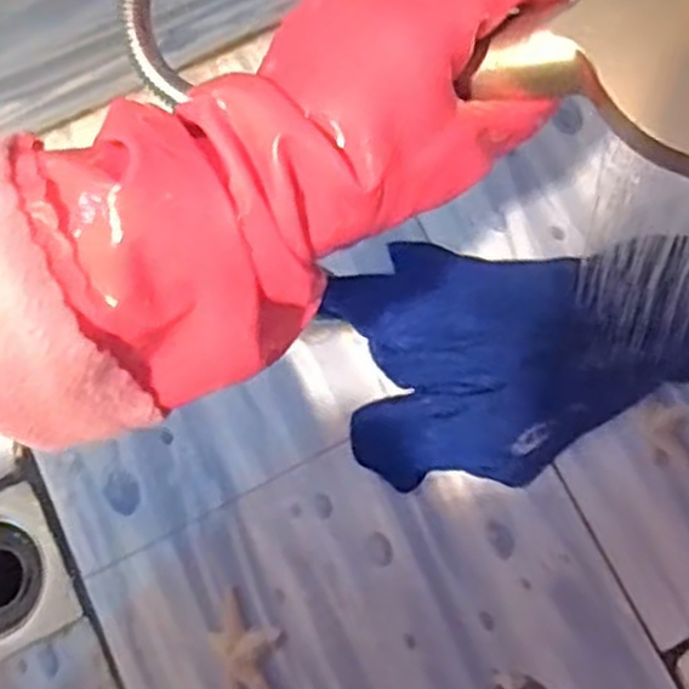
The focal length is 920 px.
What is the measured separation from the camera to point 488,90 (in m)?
0.33

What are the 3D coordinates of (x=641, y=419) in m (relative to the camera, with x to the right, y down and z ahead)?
(0.197, 0.049, 0.605)

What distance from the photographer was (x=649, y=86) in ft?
0.97

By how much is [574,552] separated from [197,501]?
0.24 meters

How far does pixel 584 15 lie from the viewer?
1.006 ft

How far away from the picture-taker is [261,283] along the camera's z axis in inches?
11.83

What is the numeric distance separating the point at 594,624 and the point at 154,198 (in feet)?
1.42

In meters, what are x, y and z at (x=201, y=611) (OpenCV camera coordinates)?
(-0.088, 0.165, 0.605)

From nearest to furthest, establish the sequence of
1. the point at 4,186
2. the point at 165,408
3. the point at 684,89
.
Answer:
the point at 4,186 < the point at 684,89 < the point at 165,408

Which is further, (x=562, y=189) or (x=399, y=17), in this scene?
(x=562, y=189)

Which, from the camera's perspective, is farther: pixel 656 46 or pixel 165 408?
pixel 165 408

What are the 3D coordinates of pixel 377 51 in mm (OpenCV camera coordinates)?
(11, -94, 287)

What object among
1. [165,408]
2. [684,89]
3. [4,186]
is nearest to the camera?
[4,186]

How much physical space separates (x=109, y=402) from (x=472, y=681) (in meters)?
0.37

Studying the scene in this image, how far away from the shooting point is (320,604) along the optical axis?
60.1 centimetres

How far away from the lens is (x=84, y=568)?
61.6cm

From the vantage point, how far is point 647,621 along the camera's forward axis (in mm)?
579

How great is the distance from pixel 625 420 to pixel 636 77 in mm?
350

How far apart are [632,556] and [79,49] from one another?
490mm

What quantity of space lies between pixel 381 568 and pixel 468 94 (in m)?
0.36

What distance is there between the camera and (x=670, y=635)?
0.58 metres

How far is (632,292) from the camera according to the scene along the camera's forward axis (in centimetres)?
58.9

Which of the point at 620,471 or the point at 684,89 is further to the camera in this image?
the point at 620,471
